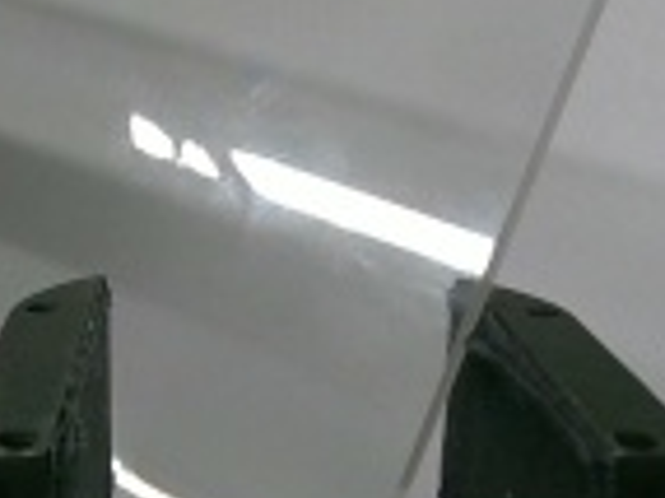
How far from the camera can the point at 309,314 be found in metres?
0.207

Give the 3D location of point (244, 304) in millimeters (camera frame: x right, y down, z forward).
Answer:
(-19, 12, 210)

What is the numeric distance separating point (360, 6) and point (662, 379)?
0.128 meters

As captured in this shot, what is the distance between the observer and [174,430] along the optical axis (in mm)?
192

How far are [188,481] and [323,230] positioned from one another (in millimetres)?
65

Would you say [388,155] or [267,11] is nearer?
[388,155]

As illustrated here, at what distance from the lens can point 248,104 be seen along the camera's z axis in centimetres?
25.0

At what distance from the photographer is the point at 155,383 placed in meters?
0.199

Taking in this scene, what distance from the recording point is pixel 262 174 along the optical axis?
0.768 feet

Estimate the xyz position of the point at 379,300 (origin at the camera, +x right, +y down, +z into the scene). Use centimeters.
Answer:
(0.9, 1.1, 20.9)

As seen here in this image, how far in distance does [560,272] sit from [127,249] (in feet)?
0.301

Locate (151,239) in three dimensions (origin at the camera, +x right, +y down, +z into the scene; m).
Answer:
(-0.041, -0.002, 0.224)

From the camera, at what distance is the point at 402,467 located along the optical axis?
18.1 cm

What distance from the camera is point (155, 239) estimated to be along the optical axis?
224 millimetres

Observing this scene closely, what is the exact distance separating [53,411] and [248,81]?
18.5cm

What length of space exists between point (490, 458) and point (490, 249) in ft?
0.404

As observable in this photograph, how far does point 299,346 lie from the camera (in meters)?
0.202

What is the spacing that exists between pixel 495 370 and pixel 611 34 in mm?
181

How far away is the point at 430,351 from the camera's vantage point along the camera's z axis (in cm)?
19.9
